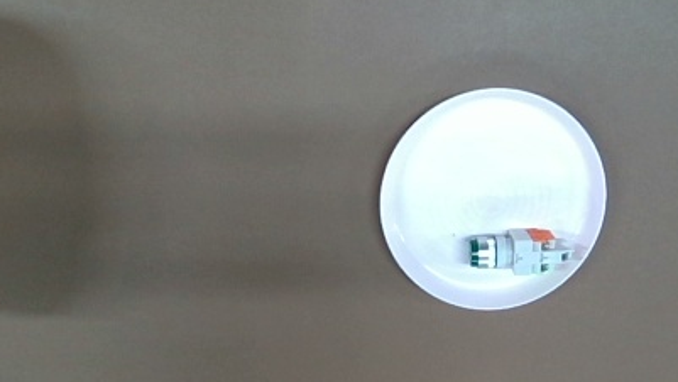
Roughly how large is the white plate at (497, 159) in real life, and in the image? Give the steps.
Physical size ≈ 18.6 cm
Opposite edges: (381, 198), (604, 198)
Size in pixels = 604 - 381 = 223 px
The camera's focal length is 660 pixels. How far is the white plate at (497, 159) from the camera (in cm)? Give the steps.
Depth = focal length · physical size / size in pixels = 660 · 18.6 / 223 = 55.0 cm
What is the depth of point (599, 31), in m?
0.51
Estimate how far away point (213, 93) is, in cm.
52.8
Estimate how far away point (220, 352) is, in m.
0.60
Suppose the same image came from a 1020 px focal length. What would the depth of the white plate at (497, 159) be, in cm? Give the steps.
Depth = focal length · physical size / size in pixels = 1020 · 18.6 / 223 = 85.1 cm
